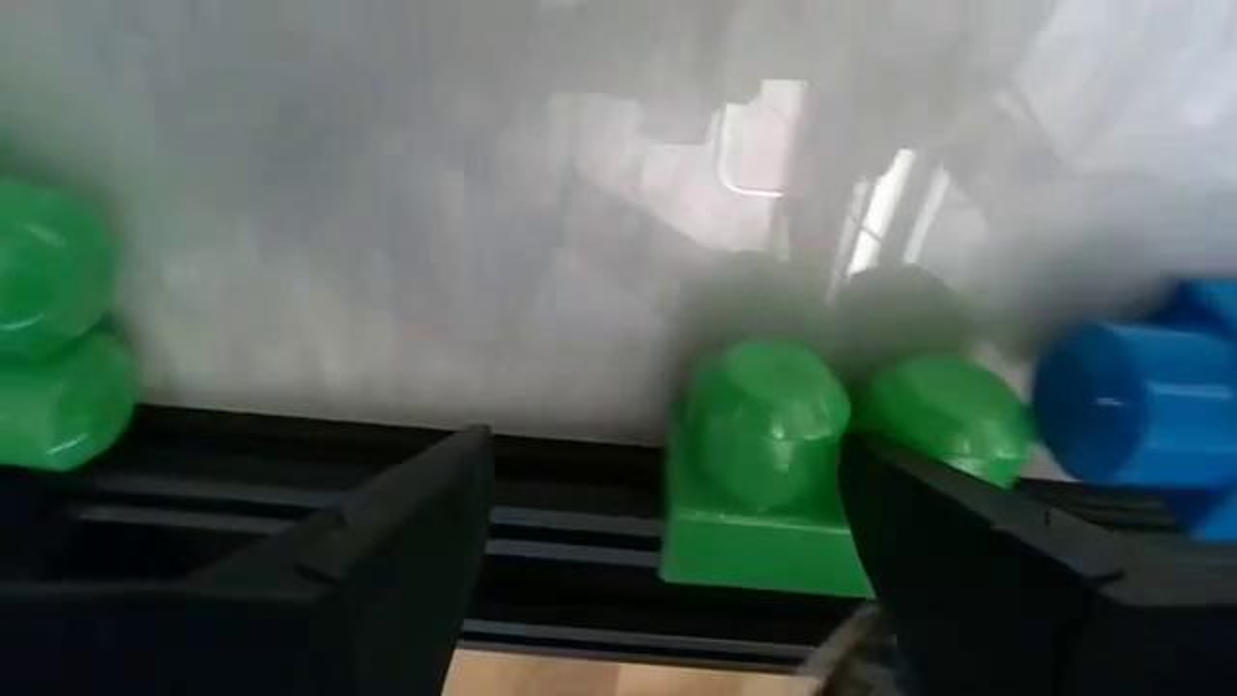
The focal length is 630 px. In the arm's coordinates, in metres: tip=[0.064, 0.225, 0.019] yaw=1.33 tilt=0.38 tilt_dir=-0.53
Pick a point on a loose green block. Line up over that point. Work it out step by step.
Loose green block: pixel (760, 461)
Spot straight below the gripper: (680, 431)
Gap right in the picture ~ 0.013 m
Gap up in the picture ~ 0.004 m
Picture right, in the arm's axes = (cos(yaw), sin(yaw)) = (cos(1.33), sin(1.33)) = (0.238, 0.971)
Picture up, in the arm's axes = (-sin(yaw), cos(yaw)) = (-0.971, 0.238)
Move = gap right * picture right + gap up * picture up = 0.013 * (0.238, 0.971) + 0.004 * (-0.971, 0.238) = (-0.001, 0.014) m
New position = tip + move = (0.064, 0.225) + (-0.001, 0.014) = (0.063, 0.239) m
Distance to move = sqrt((-0.001)**2 + 0.014**2) = 0.014 m
Lined up to begin with (within 0.02 m)? 0.014 < 0.02, so yes
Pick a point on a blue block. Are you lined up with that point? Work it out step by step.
Blue block: pixel (1149, 395)
Spot straight below the gripper: (680, 431)
Gap right in the picture ~ 0.072 m
Gap up in the picture ~ 0.017 m
Picture right, in the arm's axes = (cos(yaw), sin(yaw)) = (cos(1.33), sin(1.33)) = (0.238, 0.971)
Picture up, in the arm's axes = (-sin(yaw), cos(yaw)) = (-0.971, 0.238)
Move = gap right * picture right + gap up * picture up = 0.072 * (0.238, 0.971) + 0.017 * (-0.971, 0.238) = (0.001, 0.074) m
New position = tip + move = (0.064, 0.225) + (0.001, 0.074) = (0.065, 0.299) m
Distance to move = sqrt(0.001**2 + 0.074**2) = 0.074 m
Lined up (within 0.02 m)? 0.074 >= 0.02, so no
